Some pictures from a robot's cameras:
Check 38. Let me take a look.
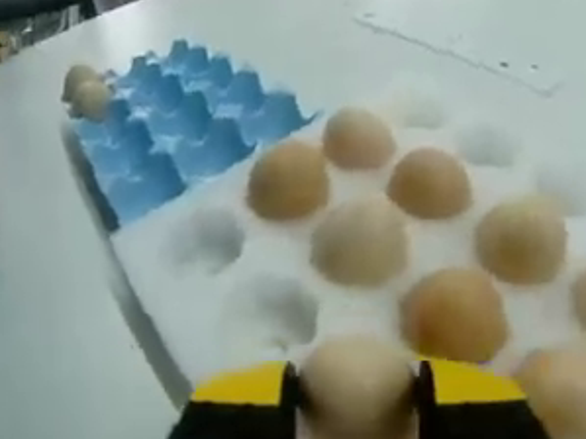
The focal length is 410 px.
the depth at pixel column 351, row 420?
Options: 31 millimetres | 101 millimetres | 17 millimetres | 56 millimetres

101 millimetres

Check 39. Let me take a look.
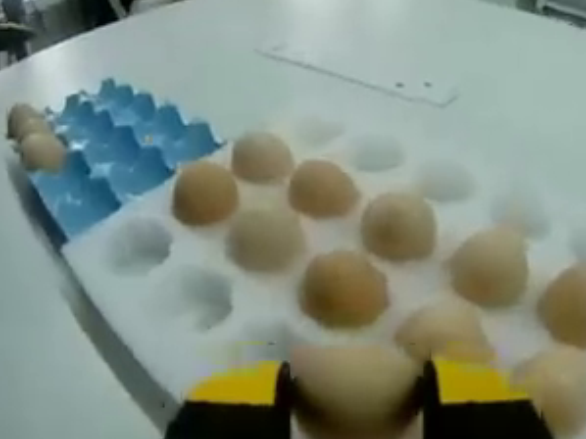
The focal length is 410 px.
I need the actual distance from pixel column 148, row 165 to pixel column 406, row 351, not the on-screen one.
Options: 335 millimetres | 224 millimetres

224 millimetres

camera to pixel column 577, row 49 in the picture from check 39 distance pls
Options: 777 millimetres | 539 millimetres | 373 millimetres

539 millimetres

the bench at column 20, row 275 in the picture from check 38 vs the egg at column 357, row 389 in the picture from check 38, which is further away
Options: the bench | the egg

the bench

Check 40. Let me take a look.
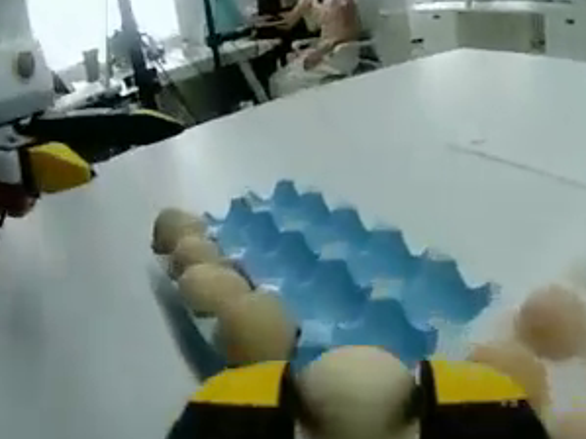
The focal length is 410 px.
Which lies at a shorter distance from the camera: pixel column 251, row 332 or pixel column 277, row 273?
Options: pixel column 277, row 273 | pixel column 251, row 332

pixel column 251, row 332

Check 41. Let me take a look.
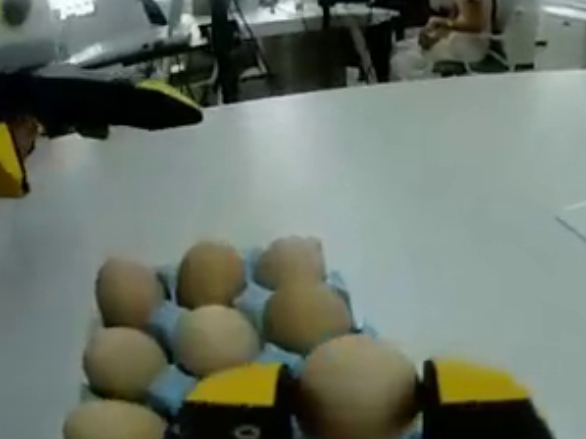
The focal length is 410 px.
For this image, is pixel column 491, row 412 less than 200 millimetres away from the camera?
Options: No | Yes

Yes

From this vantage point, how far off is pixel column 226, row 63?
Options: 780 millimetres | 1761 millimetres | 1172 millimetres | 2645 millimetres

780 millimetres

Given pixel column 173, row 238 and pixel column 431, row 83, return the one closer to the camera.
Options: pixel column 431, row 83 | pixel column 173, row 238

pixel column 173, row 238

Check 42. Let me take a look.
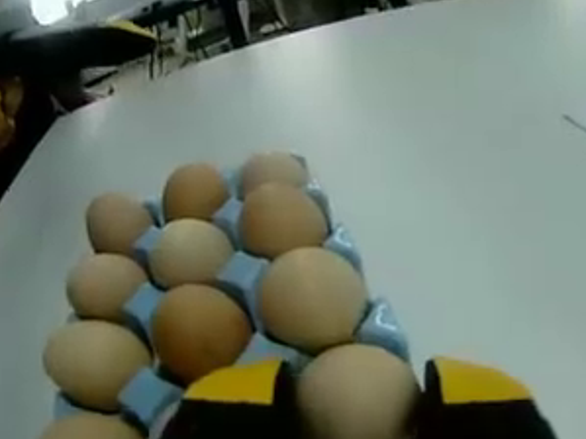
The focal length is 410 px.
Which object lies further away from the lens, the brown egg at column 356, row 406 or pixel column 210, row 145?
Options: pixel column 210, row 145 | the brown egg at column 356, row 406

pixel column 210, row 145

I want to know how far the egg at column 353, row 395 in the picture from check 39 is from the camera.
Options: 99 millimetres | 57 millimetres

99 millimetres

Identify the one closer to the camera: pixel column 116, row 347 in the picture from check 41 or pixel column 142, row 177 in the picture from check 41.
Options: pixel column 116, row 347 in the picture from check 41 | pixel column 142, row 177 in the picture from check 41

pixel column 116, row 347 in the picture from check 41

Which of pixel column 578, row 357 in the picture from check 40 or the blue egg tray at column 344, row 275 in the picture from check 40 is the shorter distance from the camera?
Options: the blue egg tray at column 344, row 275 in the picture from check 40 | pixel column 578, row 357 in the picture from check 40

pixel column 578, row 357 in the picture from check 40

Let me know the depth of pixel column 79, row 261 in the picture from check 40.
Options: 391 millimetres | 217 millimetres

391 millimetres

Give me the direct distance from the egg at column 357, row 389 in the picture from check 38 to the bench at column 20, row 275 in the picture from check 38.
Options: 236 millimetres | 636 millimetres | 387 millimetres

236 millimetres

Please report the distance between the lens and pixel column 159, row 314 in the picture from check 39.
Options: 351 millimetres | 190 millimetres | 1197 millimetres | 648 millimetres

190 millimetres

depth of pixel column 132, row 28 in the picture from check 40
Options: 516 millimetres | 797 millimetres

797 millimetres

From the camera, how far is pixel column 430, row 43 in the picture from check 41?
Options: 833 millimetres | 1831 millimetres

1831 millimetres

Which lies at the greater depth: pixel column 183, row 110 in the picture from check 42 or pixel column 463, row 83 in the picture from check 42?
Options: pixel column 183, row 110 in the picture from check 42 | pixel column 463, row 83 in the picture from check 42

pixel column 183, row 110 in the picture from check 42

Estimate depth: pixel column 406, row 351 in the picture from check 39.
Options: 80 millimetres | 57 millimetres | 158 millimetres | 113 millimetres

158 millimetres

